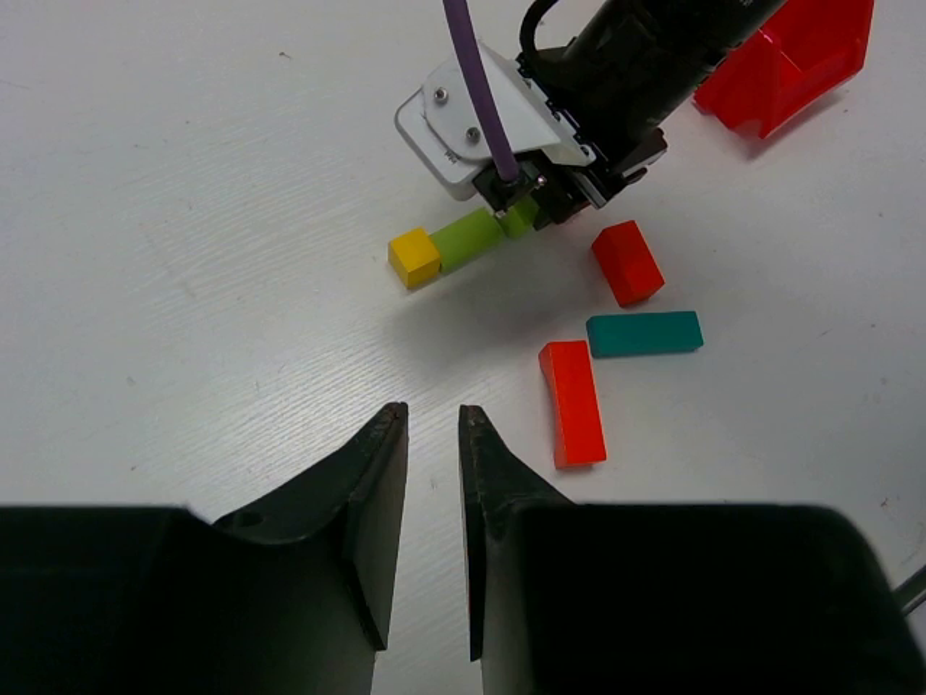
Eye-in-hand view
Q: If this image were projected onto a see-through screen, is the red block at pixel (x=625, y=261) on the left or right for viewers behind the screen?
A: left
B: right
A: A
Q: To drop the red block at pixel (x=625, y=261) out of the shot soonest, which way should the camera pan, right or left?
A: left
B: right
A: A
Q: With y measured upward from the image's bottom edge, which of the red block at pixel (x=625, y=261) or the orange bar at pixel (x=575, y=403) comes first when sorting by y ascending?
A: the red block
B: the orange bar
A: B
